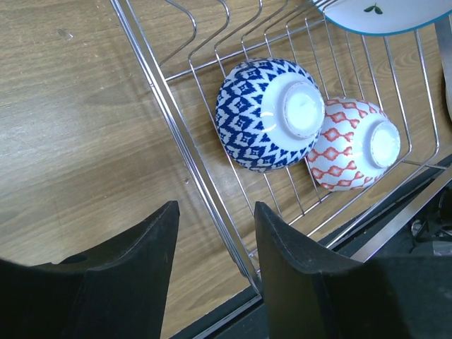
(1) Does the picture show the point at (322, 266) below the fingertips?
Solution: yes
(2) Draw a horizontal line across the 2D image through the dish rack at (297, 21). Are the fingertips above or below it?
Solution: below
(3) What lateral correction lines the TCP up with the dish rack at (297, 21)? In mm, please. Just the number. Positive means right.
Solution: 91
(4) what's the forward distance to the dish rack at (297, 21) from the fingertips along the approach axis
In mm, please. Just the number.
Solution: 272
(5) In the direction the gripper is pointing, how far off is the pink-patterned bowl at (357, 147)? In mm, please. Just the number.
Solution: 122
